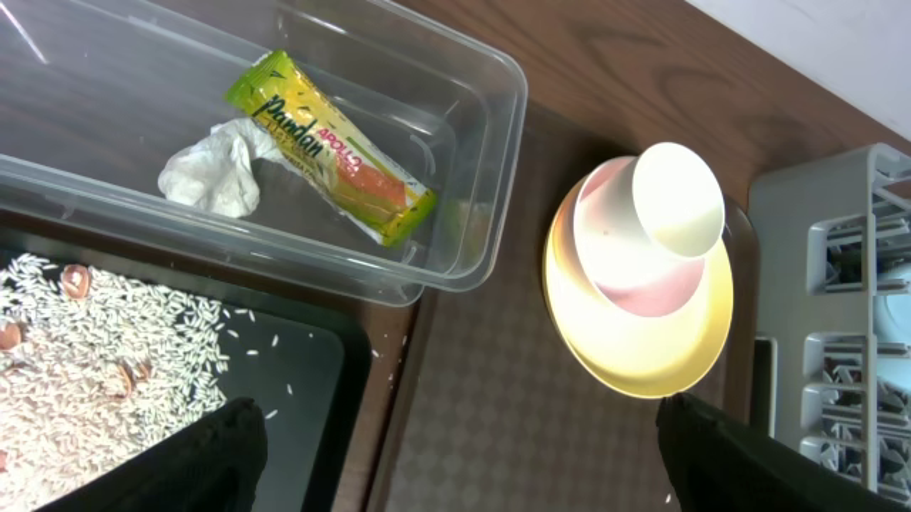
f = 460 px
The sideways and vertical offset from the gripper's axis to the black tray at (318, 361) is 3.5 inches to the left and 4.5 inches down.
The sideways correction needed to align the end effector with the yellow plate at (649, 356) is 6.1 inches to the right.
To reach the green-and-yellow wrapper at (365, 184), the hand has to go left.
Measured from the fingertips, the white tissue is 8.5 inches away.
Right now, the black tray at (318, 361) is 8.4 inches from the gripper tips.
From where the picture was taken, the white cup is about 11.6 inches away.
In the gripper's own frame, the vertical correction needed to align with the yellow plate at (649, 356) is 6.5 inches down.
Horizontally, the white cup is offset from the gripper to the right.
